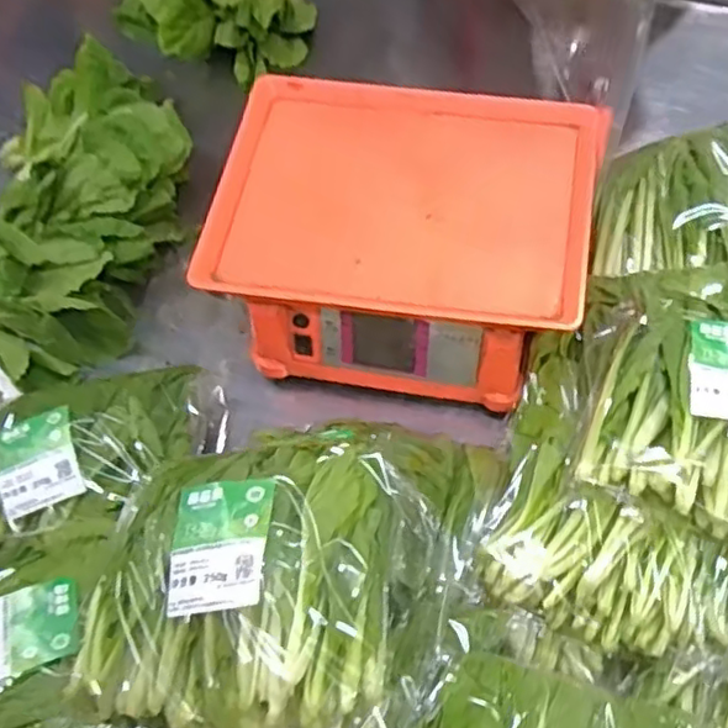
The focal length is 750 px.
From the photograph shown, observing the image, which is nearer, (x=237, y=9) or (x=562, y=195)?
(x=562, y=195)

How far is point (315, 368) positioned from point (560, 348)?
207 mm

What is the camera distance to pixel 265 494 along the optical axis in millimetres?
422

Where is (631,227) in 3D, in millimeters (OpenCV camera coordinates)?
(241, -116, 681)

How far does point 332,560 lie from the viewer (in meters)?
0.396

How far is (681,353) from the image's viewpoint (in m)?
0.491

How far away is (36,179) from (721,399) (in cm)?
62.6

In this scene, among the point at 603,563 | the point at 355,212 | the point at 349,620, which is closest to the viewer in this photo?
the point at 349,620

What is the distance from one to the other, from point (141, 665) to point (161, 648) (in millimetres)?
14

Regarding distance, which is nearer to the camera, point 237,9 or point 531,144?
point 531,144

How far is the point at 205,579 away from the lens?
0.402 metres

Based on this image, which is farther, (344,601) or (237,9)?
(237,9)

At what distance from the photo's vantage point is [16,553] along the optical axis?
0.511 meters

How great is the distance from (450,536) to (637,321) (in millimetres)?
202

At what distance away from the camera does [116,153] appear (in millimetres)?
760

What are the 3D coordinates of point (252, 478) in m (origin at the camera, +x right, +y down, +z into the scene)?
(-0.064, 0.069, 0.439)

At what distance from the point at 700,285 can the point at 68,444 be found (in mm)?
496

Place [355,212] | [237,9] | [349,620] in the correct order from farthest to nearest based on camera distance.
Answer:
1. [237,9]
2. [355,212]
3. [349,620]

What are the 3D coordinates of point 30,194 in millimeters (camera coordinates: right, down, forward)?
(-296, -142, 753)

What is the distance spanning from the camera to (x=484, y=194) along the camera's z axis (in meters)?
0.641

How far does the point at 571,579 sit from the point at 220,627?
0.221 meters

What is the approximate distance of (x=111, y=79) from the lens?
0.811m

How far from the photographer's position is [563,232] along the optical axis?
608mm
